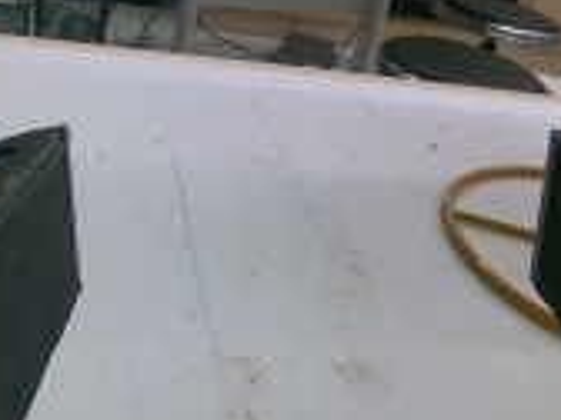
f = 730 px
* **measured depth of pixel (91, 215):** 26.7 centimeters
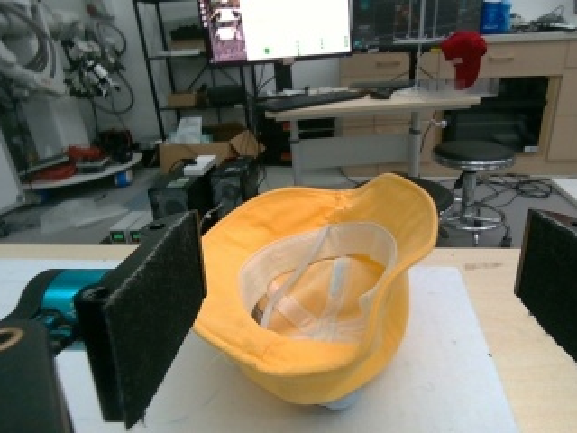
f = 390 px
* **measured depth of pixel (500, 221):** 176.0 centimeters
